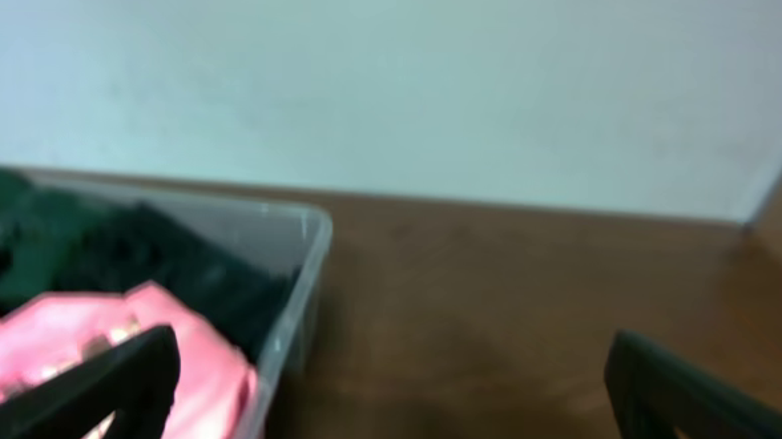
Distance, please: fingertips to the pink cloth located at (x=28, y=346). Report lengths in inches.
Around 12 inches to the pink cloth located at (x=28, y=346).
how far is the hand from the container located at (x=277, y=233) at the finger tips
Report lengths in inches.
Looks like 14 inches.
